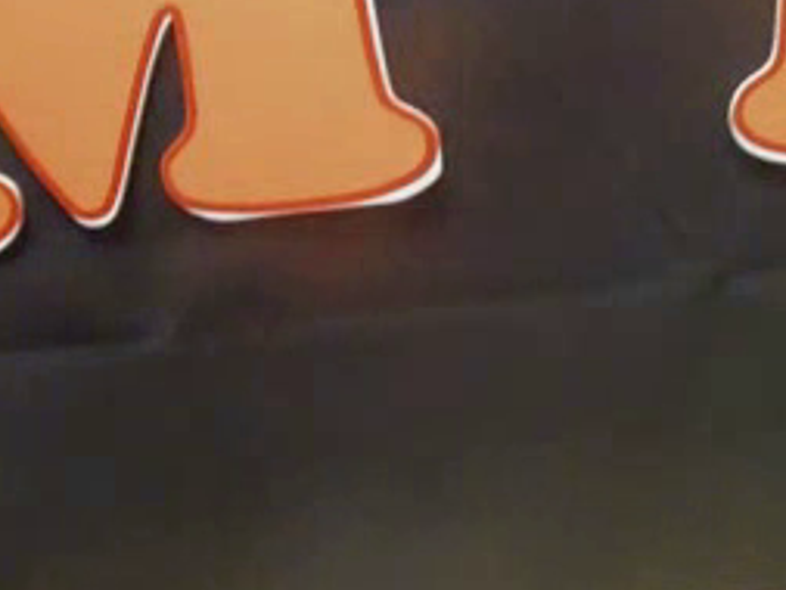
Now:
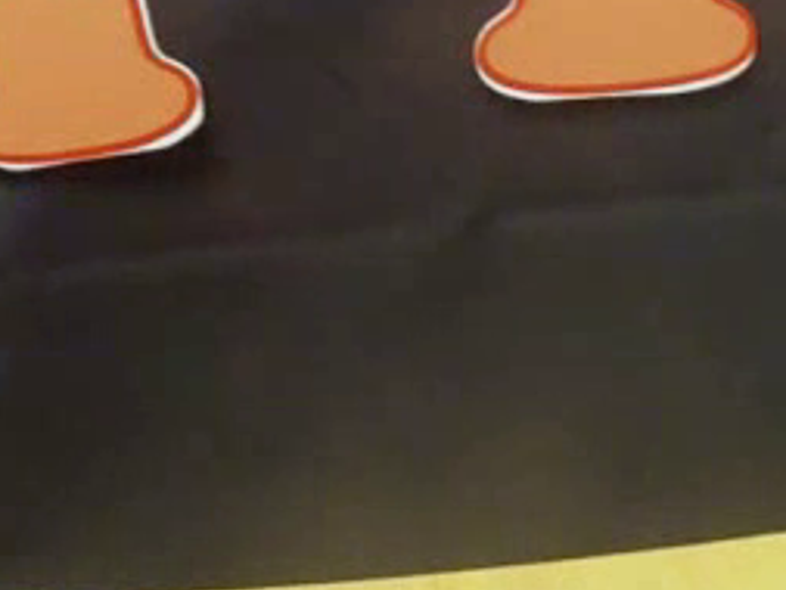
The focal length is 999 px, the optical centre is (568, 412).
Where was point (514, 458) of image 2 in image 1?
[722, 512]
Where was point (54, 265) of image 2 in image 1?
[258, 321]
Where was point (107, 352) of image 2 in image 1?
[308, 409]
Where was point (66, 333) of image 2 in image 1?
[264, 390]
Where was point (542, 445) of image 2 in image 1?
[751, 500]
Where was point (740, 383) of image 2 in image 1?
out of view
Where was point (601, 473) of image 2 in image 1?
out of view
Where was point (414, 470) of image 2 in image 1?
[621, 525]
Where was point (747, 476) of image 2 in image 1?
out of view
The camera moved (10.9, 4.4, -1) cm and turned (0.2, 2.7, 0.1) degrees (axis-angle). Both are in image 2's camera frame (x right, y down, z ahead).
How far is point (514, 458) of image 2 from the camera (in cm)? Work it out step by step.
Match in image 1: (722, 512)
Lens distortion: too large to triangulate
Depth by eye ≈ 68.1 cm
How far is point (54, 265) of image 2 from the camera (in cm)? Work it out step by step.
Match in image 1: (258, 321)
Lens distortion: too large to triangulate
Depth by eye ≈ 54.3 cm
